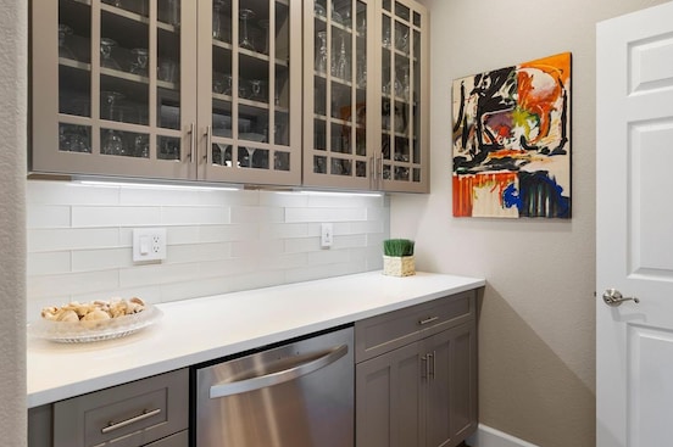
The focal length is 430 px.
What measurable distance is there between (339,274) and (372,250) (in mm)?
301

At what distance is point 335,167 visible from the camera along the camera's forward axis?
1931mm

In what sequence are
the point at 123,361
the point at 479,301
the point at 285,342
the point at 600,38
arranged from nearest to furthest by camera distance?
the point at 123,361, the point at 285,342, the point at 600,38, the point at 479,301

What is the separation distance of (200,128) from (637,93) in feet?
5.50

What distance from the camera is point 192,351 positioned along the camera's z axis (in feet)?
3.78

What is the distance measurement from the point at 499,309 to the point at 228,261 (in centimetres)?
139

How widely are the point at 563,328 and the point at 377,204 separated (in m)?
1.20

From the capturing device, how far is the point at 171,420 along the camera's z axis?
112 cm

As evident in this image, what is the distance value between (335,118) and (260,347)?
3.55 feet

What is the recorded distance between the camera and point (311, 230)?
225 centimetres

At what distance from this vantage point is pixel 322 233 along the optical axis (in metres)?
2.30

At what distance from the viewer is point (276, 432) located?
1.34 m

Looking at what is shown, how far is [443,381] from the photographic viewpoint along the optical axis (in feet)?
6.61

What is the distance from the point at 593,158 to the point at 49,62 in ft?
6.67

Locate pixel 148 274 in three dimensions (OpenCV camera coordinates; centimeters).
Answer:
(-73, 20, 168)

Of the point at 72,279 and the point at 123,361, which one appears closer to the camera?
the point at 123,361

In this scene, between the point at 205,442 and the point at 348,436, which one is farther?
the point at 348,436

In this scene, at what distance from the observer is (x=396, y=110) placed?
2.25 metres

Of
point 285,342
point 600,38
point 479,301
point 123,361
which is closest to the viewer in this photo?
point 123,361

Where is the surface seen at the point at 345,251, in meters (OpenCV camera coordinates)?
(0.05, 0.16, 2.43)

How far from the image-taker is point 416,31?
92.9 inches

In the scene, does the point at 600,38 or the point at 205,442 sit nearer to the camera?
the point at 205,442

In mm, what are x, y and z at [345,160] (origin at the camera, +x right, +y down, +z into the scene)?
(44, -295, 1978)
